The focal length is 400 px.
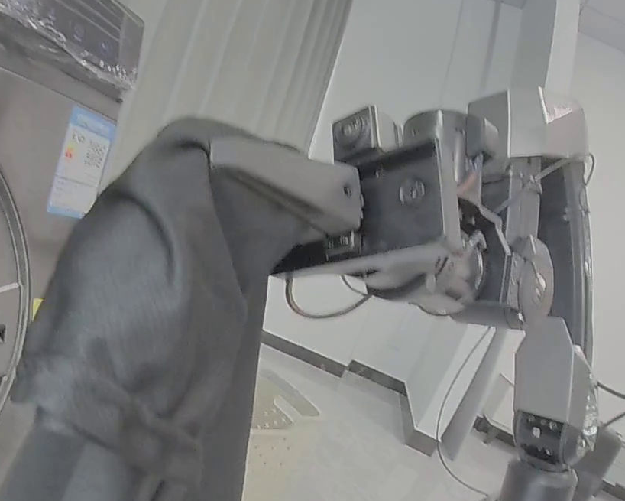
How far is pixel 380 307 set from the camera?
274.9 centimetres

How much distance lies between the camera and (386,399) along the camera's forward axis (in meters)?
2.54

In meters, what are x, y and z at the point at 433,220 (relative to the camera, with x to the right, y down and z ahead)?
(0.050, -0.013, 0.172)

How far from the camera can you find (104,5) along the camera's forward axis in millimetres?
342

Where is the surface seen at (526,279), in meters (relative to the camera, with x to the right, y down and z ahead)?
(0.154, 0.015, 0.286)

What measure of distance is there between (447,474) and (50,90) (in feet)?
6.51

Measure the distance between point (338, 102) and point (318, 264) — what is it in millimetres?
2778

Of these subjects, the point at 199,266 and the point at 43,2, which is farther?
the point at 43,2

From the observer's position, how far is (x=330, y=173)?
0.586 ft

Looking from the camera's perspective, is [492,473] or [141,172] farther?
[492,473]

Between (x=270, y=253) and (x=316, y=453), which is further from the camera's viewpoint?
(x=316, y=453)

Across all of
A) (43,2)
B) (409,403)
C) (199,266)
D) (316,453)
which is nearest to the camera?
(199,266)

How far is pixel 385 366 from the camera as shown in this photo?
274.5 centimetres

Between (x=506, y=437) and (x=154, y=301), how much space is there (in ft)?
9.66

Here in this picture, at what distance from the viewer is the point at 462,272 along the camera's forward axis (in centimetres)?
26.3

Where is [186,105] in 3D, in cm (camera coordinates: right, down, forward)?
(-37.5, -48.1, 124.0)

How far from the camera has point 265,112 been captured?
6.101 feet

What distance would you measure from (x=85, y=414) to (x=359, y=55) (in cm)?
305.5

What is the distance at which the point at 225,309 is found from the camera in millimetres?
126

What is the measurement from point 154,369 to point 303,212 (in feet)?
0.32

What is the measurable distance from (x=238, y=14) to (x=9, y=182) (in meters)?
1.33

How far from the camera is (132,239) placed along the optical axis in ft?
0.37

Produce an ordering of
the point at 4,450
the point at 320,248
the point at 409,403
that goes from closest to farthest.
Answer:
1. the point at 320,248
2. the point at 4,450
3. the point at 409,403
